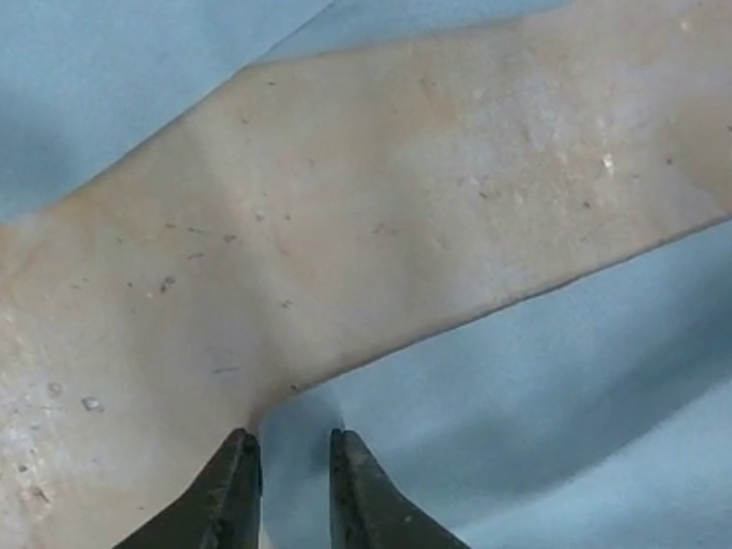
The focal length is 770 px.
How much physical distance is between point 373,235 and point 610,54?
0.052m

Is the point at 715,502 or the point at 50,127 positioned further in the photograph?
the point at 715,502

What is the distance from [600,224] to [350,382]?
0.179 ft

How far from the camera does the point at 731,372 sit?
5.80 inches

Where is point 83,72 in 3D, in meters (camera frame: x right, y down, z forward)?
(-0.047, -0.033, 0.127)

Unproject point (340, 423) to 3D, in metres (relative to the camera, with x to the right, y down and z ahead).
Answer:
(-0.005, 0.029, 0.148)

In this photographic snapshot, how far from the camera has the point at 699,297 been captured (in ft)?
0.491

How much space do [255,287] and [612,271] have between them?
66 mm

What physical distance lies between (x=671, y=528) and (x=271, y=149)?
107 mm

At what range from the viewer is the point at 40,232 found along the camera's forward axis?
0.141 m

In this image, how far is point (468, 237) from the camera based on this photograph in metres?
0.146

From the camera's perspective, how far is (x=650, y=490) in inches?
5.94

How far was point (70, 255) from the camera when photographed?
5.58 inches

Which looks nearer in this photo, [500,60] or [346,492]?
[346,492]

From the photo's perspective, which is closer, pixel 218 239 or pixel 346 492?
pixel 346 492

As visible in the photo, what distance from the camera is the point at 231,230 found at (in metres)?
0.143

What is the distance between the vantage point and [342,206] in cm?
14.4

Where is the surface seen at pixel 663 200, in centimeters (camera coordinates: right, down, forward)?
(5.4, -1.3, 14.7)

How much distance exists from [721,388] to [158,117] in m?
0.112

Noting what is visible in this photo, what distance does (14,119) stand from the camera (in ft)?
0.410

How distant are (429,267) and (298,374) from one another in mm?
32
